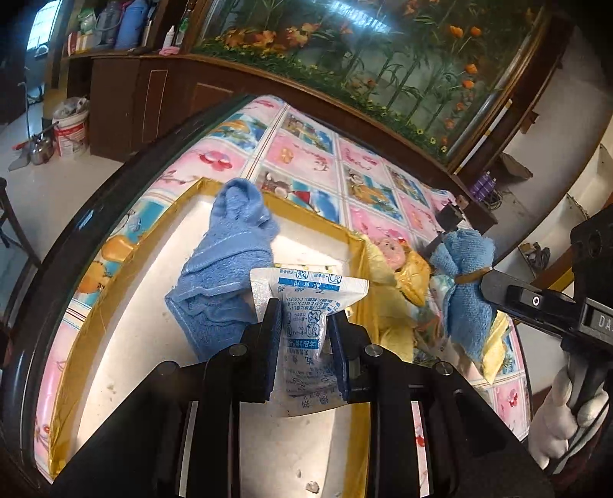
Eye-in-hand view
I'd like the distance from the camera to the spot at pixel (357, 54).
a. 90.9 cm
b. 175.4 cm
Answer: a. 90.9 cm
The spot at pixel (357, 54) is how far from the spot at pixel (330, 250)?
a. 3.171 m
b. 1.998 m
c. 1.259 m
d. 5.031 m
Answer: c. 1.259 m
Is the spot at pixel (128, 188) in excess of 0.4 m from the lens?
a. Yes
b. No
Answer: b. No
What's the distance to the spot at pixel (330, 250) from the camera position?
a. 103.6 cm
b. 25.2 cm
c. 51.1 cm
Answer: b. 25.2 cm
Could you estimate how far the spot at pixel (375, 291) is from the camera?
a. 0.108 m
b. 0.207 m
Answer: b. 0.207 m
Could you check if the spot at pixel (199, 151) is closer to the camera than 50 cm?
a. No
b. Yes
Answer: b. Yes
